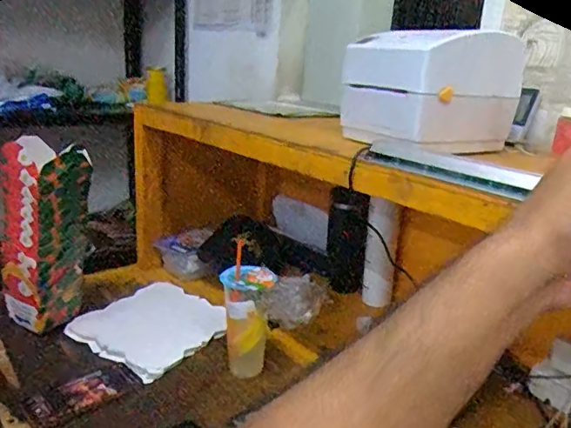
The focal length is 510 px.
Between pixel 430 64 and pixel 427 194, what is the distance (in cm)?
17.4

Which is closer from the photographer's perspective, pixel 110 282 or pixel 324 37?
pixel 110 282

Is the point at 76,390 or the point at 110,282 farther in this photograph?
the point at 110,282

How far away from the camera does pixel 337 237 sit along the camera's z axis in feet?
3.60

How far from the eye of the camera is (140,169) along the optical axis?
116.5 centimetres

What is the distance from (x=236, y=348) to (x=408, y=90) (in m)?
0.48

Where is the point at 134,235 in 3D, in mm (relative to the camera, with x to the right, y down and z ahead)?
(-358, 51, 1208)

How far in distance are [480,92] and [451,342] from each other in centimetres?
52.2

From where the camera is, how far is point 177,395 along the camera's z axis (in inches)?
32.15

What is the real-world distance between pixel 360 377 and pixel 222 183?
1.09 m

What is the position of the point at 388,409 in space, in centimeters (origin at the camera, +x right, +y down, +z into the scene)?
(5.7, 10.8, 28.1)

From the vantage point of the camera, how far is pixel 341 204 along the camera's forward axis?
1068 millimetres

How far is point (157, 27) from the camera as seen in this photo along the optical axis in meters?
1.75

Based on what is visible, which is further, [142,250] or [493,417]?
[142,250]

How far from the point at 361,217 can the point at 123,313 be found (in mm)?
534

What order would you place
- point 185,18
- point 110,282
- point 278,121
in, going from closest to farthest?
point 278,121, point 110,282, point 185,18

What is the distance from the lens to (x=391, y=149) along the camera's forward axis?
695mm

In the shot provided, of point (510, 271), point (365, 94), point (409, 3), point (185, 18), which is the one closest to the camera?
point (510, 271)

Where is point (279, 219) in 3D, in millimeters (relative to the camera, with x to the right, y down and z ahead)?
(-16, 16, 1410)

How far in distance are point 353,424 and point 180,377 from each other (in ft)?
2.08

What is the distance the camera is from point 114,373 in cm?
81.8

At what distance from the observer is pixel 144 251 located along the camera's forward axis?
4.114 feet

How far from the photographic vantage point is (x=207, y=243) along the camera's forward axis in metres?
1.21
